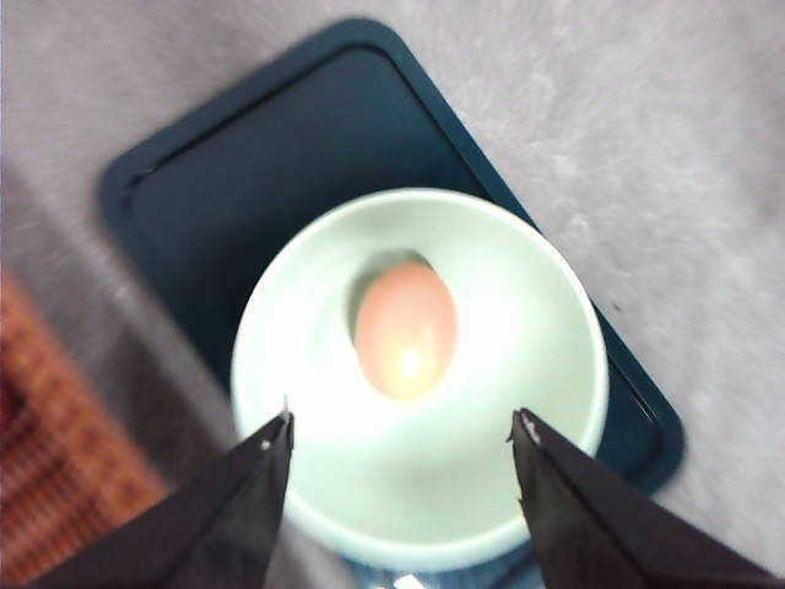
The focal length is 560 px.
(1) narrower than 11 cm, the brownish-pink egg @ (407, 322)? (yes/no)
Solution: yes
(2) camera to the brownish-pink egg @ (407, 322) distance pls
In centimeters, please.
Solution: roughly 24.3 cm
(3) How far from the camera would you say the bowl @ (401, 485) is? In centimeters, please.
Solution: roughly 23.7 cm
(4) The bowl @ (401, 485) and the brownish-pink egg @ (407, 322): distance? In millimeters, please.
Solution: roughly 69 mm
